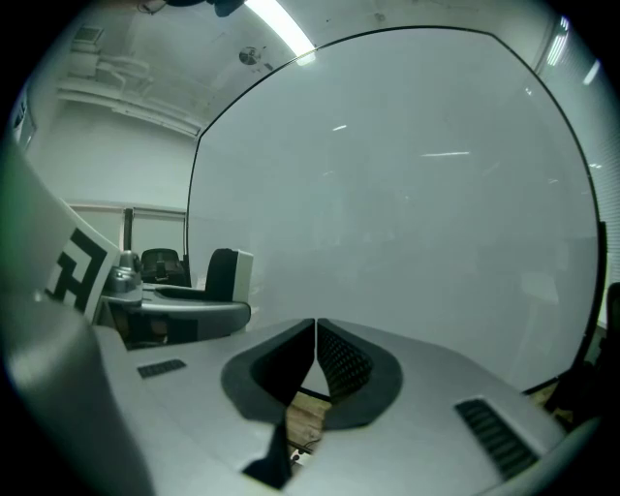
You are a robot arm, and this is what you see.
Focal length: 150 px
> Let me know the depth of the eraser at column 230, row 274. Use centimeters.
approx. 13.4 centimeters
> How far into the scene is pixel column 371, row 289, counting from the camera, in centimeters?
approx. 18.1 centimeters
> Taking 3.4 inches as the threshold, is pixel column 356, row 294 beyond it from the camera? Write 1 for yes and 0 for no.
1
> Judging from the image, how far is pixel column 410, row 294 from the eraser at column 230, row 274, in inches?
approx. 8.2 inches
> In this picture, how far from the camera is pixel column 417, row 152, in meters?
approx. 0.150 meters
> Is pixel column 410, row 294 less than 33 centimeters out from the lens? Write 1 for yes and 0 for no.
1
